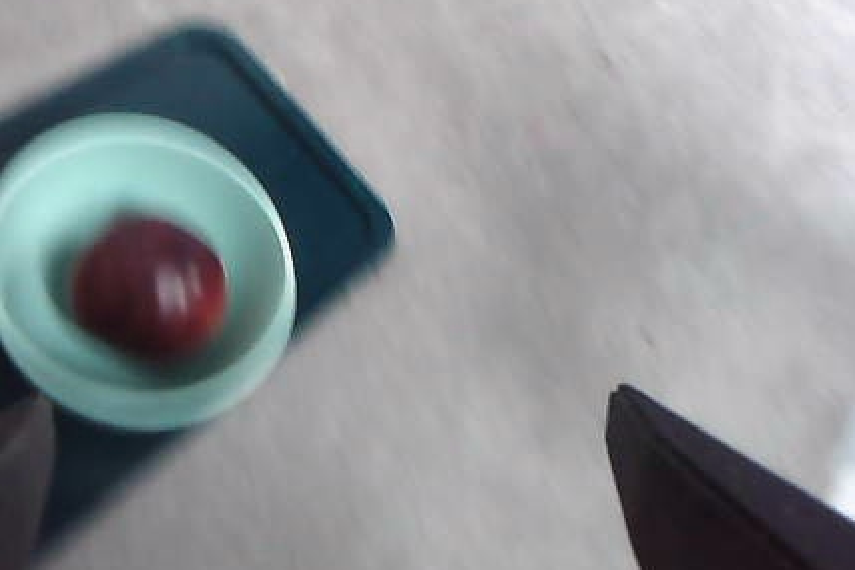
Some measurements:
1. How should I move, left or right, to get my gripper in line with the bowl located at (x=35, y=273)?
Left.
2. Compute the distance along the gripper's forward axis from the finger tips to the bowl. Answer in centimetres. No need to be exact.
24 cm.
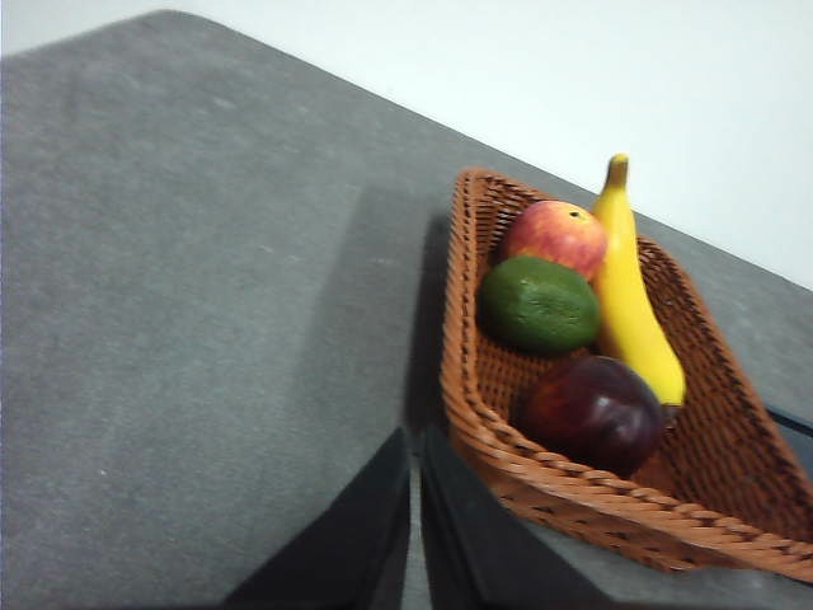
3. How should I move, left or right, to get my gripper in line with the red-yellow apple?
Right.
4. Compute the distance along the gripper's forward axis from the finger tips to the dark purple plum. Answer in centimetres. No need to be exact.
12 cm.
